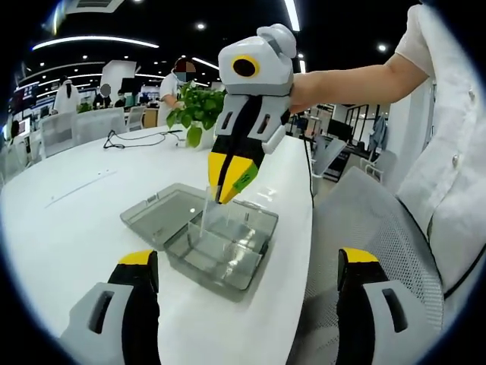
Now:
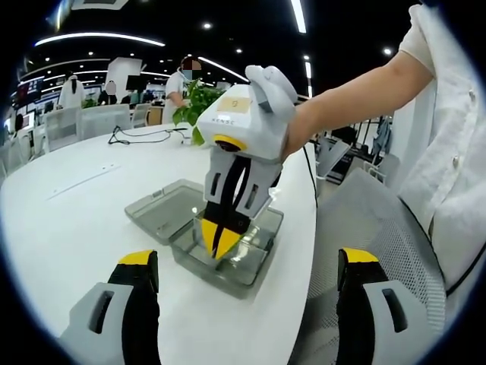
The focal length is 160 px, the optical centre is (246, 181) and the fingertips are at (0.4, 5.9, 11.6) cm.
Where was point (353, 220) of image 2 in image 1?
[350, 220]
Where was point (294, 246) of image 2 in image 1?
[290, 248]
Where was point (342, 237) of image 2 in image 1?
[339, 238]
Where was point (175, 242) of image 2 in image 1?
[169, 247]
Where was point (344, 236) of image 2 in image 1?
[341, 237]
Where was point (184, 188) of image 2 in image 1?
[179, 192]
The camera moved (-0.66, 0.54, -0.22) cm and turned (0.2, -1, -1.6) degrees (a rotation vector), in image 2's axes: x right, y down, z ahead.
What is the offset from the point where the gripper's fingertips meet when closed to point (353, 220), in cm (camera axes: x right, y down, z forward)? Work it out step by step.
In image 1: (350, 220)
Lens distortion: too large to triangulate
Estimated depth ≈ 25.1 cm
Right of the camera ≈ 20.5 cm
Down from the camera ≈ 7.4 cm
From the fingertips = (right, down, depth) - fingertips = (20.5, 7.4, 25.1) - (0.4, 5.9, 11.6) = (20.1, 1.5, 13.5) cm
Between the fingers? no
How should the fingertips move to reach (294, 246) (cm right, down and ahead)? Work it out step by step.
In image 1: (290, 248)
Lens distortion: small
With the camera's turn undone = (290, 248) rotated by (-0.2, 1, 1.6) degrees = (291, 250)
Disparity in y = 250 - 246 = 4 px, too small to triangulate
Estimated depth ≈ 26.2 cm
Right of the camera ≈ 8.6 cm
Down from the camera ≈ 11.7 cm
From the fingertips = (right, down, depth) - fingertips = (8.6, 11.7, 26.2) - (0.4, 5.9, 11.6) = (8.2, 5.8, 14.6) cm
Between the fingers? no
